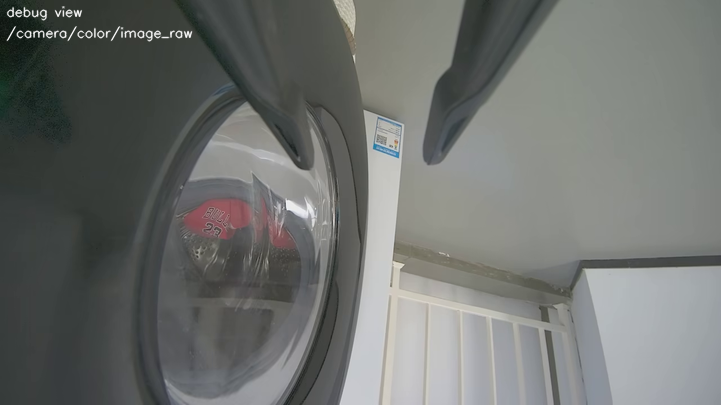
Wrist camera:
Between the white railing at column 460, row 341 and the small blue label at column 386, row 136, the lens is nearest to the small blue label.
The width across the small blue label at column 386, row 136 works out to 6.7 cm.
